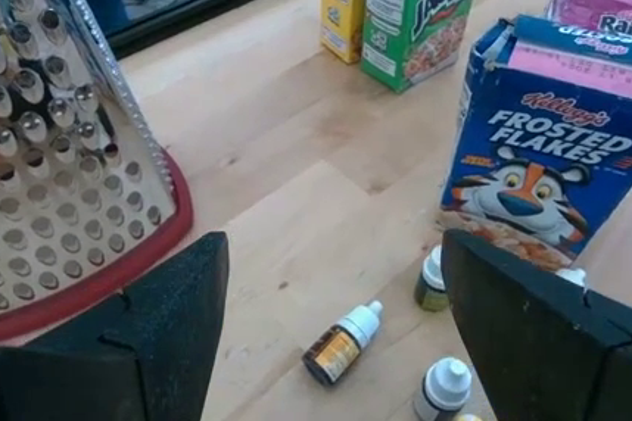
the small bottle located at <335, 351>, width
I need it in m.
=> 0.018 m.
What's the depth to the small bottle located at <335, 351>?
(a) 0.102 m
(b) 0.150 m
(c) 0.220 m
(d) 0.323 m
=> c
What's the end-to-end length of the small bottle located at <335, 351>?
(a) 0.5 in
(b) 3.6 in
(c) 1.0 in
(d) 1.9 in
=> d
